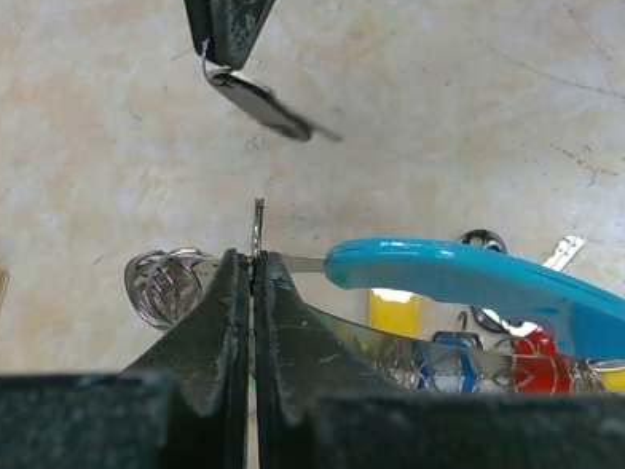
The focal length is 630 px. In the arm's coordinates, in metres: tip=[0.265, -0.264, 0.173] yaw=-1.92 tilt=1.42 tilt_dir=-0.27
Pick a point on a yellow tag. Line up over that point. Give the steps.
Yellow tag: pixel (391, 307)
Going straight down, the gripper lands at: (428, 394)
Offset right in the image ~ -0.010 m
Offset up in the image ~ 0.039 m
Image right, in the arm's axes = (cos(yaw), sin(yaw)) = (cos(-1.92), sin(-1.92)) = (-0.342, -0.940)
Image up, in the arm's axes = (-sin(yaw), cos(yaw)) = (0.940, -0.342)
Move = offset right * image right + offset up * image up = -0.010 * (-0.342, -0.940) + 0.039 * (0.940, -0.342) = (0.040, -0.004) m
Target = tip + move = (0.265, -0.264) + (0.040, -0.004) = (0.305, -0.268) m
Length of the move = sqrt(0.040**2 + (-0.004)**2) = 0.040 m
Lined up before the move (within 0.02 m)? 0.040 >= 0.02, so no
